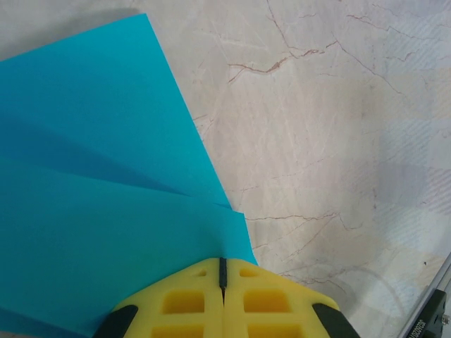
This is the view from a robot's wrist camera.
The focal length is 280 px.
1. I need to know whether the paper @ (85, 242) is less than 4 inches from the hand's fingertips. True or false?
True
